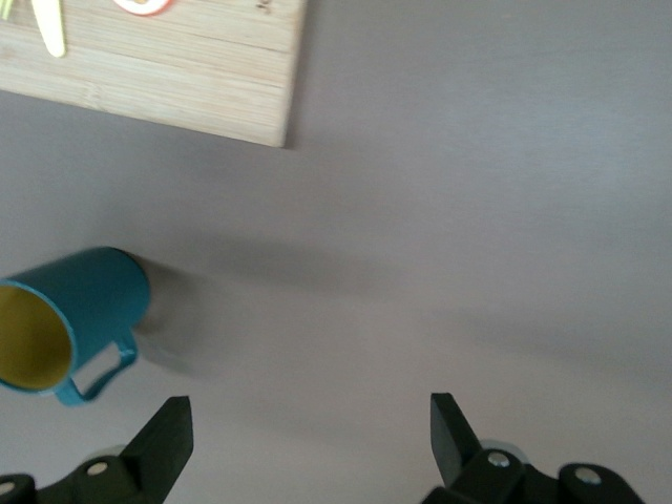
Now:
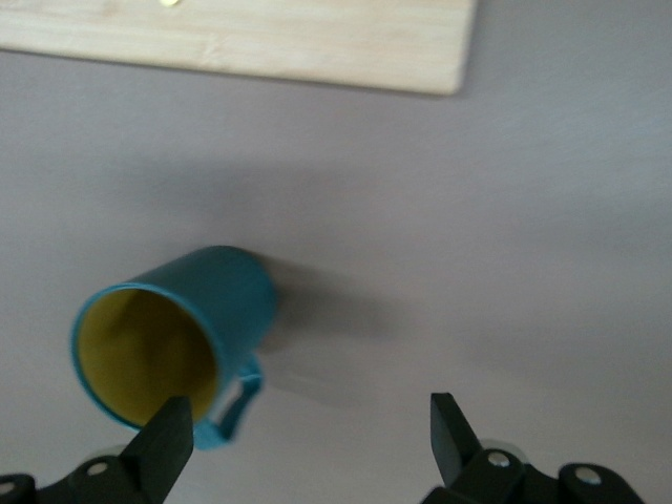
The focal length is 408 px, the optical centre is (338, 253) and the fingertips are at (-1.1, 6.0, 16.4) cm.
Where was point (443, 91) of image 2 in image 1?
[269, 145]
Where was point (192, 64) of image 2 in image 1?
[76, 105]
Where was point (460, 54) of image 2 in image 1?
[279, 119]
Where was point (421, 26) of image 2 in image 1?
[251, 96]
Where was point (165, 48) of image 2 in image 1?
[54, 90]
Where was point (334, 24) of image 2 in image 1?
[186, 87]
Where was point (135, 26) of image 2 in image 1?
[29, 70]
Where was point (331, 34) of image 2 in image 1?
[183, 94]
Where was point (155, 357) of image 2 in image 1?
[37, 336]
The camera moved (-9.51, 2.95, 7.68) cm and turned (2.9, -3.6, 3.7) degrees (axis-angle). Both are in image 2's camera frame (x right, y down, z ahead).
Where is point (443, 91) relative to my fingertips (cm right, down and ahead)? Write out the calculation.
Same point in image 1: (269, 145)
Lens distortion: small
Without the rotation = (269, 145) rotated by (-2.9, 3.6, -3.7) degrees = (290, 171)
Shift in x = 290 - 443 = -153 px
Pixels from centre = 290 - 338 = -48 px
Depth = (focal length · move right - pixels from centre · move ahead) / shift = (408 · (-9.51) - (-48) · 7.68) / (-153) = (-3880.08 - (-368.64)) / (-153) = -3511.44 / (-153) = 23.0 cm
Right of the camera = (x - centre x) · depth / focal length = (443 - 338) · 23.0 / 408 = 5.9 cm
Down from the camera = (y - centre y) · depth / focal length = (91 - 253) · 23.0 / 408 = -9.1 cm
From the fingertips = (right, down, depth) - fingertips = (5.9, -9.1, 23.0) - (-1.1, 6.0, 16.4) = (7.0, -15.1, 6.6) cm
Would the fingertips close on that exact spot? no
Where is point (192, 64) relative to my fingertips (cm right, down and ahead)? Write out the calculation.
Same point in image 1: (76, 105)
Lens distortion: small
Without the rotation = (76, 105) rotated by (-2.9, 3.6, -3.7) degrees = (107, 148)
Shift in x = 107 - 192 = -85 px
Pixels from centre = 107 - 338 = -231 px
Depth = (focal length · move right - pixels from centre · move ahead) / shift = (408 · (-9.51) - (-231) · 7.68) / (-85) = (-3880.08 - (-1774.08)) / (-85) = -2106 / (-85) = 24.8 cm
Right of the camera ≈ -9.0 cm
Down from the camera ≈ -11.6 cm
From the fingertips = (right, down, depth) - fingertips = (-9.0, -11.6, 24.8) - (-1.1, 6.0, 16.4) = (-7.9, -17.6, 8.4) cm
Would the fingertips close on that exact spot? no
